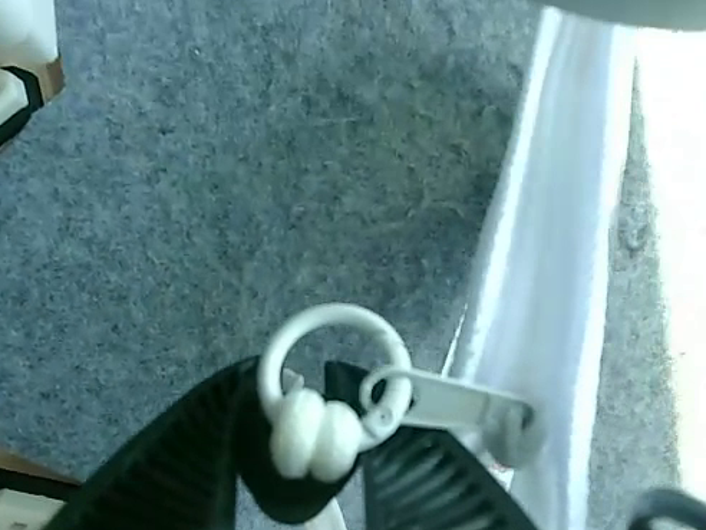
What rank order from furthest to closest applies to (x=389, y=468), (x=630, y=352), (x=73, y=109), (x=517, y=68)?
(x=630, y=352) → (x=517, y=68) → (x=73, y=109) → (x=389, y=468)

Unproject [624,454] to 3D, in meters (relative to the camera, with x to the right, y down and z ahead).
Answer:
(0.130, 0.091, 0.315)

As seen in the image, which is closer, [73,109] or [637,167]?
[73,109]

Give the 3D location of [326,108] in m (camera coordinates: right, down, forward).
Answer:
(-0.011, -0.065, 0.268)

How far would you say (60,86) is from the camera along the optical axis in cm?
24.5

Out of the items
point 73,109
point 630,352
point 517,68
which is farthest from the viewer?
point 630,352

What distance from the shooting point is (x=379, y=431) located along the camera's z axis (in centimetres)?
9.7

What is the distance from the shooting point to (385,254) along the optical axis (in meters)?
0.279

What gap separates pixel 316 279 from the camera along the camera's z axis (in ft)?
0.897

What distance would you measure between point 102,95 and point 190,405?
180mm

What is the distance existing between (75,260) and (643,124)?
25.6cm

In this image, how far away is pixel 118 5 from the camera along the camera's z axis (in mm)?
247

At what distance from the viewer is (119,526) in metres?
0.082

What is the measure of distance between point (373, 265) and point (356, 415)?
0.181 metres

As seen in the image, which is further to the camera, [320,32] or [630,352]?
[630,352]

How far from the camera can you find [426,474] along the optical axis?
96 mm

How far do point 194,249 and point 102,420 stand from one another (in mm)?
77

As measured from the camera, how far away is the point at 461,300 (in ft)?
0.950

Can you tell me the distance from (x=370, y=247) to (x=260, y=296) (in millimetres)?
51

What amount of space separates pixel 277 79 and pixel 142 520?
20.9 cm

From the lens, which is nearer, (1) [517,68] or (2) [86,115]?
(2) [86,115]

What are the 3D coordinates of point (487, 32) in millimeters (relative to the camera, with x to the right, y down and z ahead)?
(58, -101, 281)

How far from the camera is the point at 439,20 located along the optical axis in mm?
276
